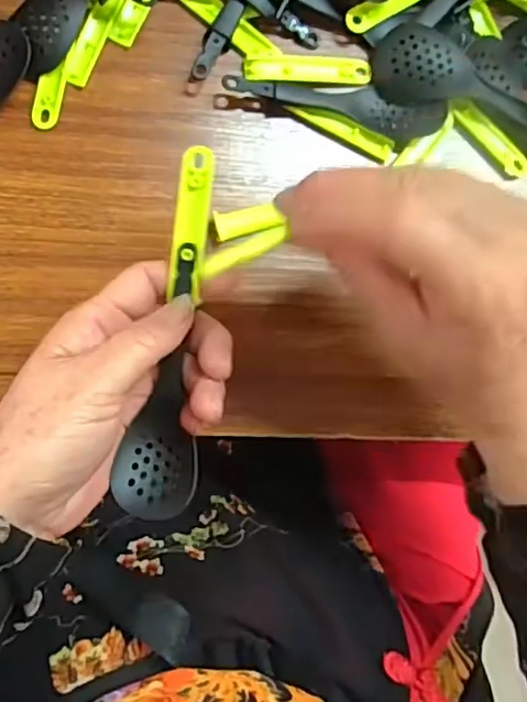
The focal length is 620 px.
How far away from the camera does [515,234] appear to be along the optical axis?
0.233 meters

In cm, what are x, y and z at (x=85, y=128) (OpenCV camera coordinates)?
(-10.0, -12.5, 33.0)

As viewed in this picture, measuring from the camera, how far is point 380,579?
41.0cm

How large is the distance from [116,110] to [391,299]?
194mm

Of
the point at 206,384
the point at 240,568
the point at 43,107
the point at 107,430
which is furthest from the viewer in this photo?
the point at 240,568

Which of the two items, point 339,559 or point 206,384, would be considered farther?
point 339,559

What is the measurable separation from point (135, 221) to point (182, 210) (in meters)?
0.056

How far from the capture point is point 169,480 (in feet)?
1.013

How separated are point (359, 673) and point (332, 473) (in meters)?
0.127

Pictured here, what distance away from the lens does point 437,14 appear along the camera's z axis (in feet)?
1.170

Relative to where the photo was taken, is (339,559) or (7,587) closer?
(7,587)

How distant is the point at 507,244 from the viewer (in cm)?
22.9

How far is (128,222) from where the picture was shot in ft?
1.105

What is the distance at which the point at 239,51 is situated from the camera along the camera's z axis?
1.137ft

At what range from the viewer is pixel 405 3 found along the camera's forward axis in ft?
1.195

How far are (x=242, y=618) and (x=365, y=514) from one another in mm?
123

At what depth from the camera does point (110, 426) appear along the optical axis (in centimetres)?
25.7

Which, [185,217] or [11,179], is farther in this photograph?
[11,179]

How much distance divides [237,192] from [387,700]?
294 mm

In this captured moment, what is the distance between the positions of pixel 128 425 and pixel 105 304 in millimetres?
64

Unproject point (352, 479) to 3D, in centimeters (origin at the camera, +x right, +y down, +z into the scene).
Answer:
(6.1, 8.8, 45.1)

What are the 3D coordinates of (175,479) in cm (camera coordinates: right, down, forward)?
(-4.4, 6.2, 30.9)

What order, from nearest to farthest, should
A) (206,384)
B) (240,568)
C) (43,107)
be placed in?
(206,384)
(43,107)
(240,568)
